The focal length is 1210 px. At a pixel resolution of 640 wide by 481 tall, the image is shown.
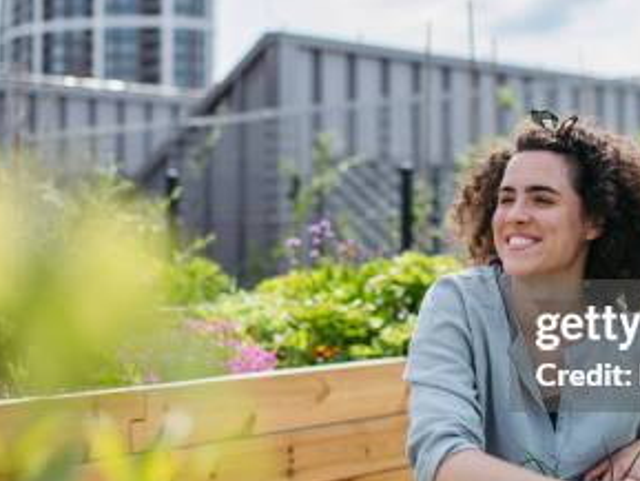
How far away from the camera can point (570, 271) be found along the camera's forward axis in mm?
2144

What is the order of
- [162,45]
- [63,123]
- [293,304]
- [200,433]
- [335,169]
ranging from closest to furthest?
[200,433]
[293,304]
[335,169]
[63,123]
[162,45]

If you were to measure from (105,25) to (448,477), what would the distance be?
71.4 metres

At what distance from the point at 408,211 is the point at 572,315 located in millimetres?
4539

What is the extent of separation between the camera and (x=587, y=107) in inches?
343

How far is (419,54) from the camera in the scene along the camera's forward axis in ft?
35.1

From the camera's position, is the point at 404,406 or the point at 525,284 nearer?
the point at 525,284

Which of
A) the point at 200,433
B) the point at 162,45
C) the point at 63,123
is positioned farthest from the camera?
the point at 162,45

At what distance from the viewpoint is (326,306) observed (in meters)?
3.70

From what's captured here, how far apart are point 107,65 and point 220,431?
7087 cm

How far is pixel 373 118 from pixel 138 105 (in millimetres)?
3654

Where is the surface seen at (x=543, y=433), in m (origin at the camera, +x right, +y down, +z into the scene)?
(0.36, 0.31, 1.93)

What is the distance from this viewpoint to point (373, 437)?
307 cm

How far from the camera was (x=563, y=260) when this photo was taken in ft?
6.88

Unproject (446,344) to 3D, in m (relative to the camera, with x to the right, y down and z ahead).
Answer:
(0.20, 0.16, 1.92)

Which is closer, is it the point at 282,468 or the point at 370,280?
the point at 282,468

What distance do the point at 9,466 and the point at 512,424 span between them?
1412mm

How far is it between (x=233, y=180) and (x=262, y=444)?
7.32 m

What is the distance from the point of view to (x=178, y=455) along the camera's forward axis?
95.5 inches

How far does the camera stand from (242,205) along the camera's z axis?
9.93 m

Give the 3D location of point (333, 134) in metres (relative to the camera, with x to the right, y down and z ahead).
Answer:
(0.10, -0.82, 9.39)

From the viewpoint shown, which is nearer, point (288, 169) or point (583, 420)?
point (583, 420)

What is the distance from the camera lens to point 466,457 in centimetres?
170
